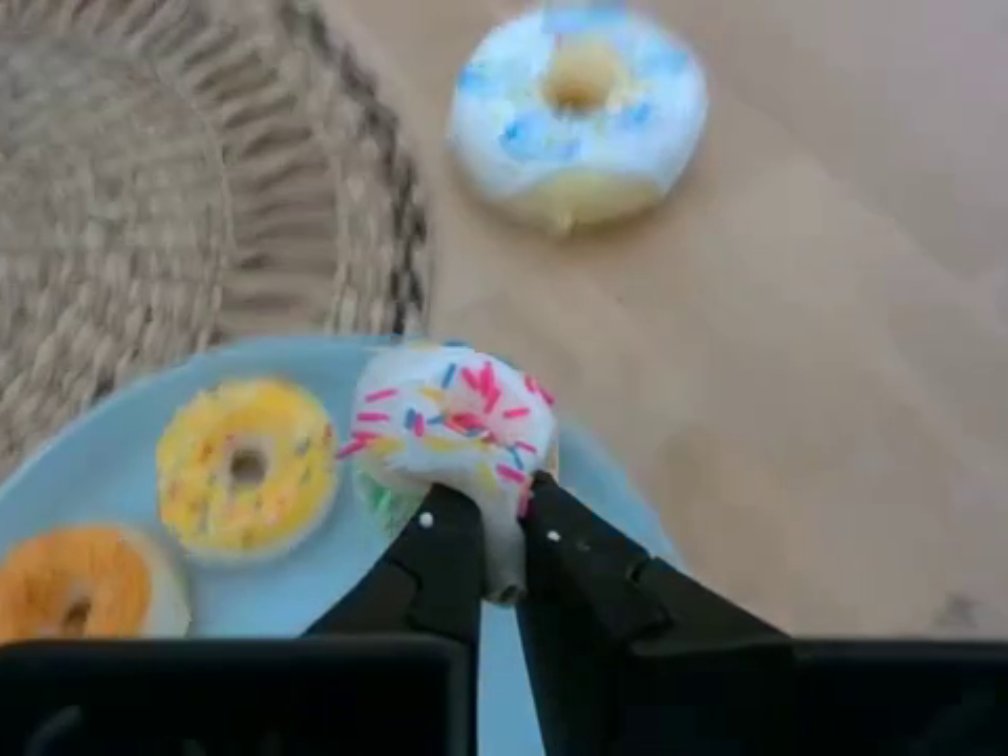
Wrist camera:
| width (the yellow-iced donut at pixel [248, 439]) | 1.9 inches |
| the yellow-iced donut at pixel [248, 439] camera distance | 7.1 inches |
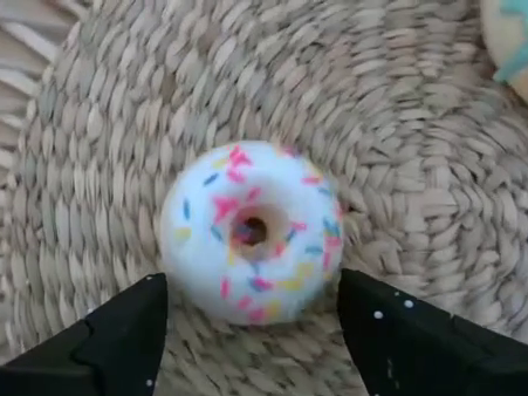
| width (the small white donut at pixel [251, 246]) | 1.8 inches |
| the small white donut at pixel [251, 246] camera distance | 3.7 inches |
